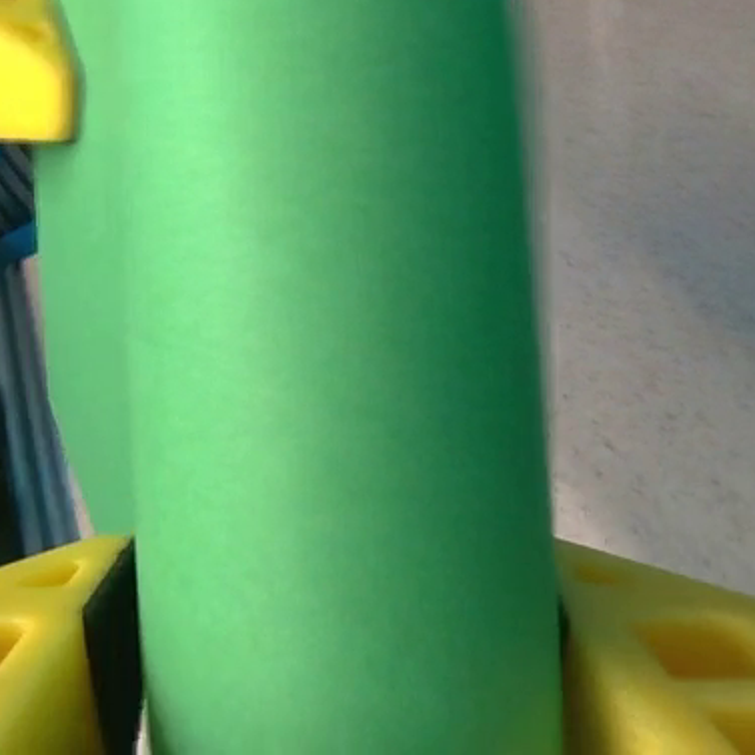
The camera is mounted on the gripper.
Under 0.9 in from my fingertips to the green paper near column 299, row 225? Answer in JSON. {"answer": false}
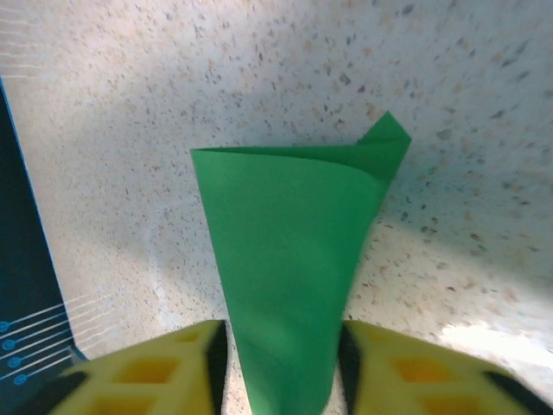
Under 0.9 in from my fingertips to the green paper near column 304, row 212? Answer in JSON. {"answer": false}
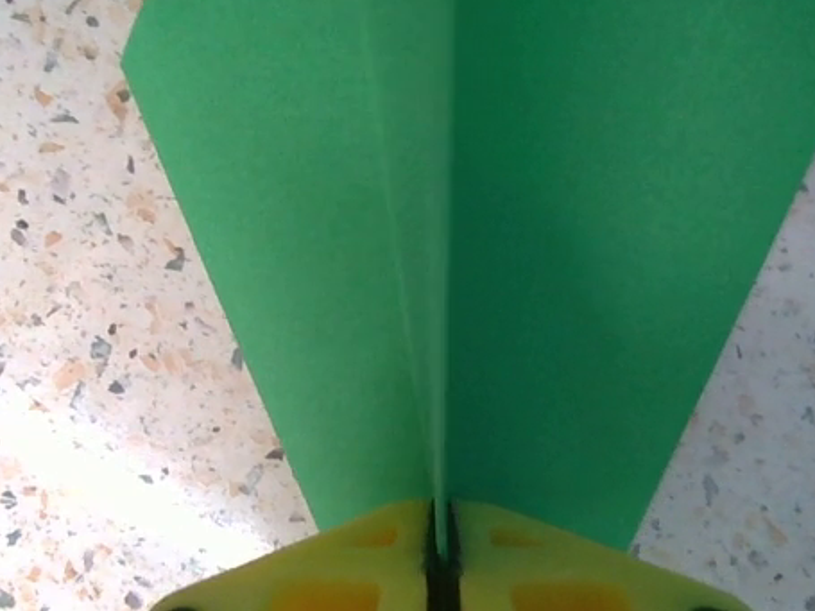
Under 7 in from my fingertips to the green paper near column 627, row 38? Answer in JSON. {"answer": true}
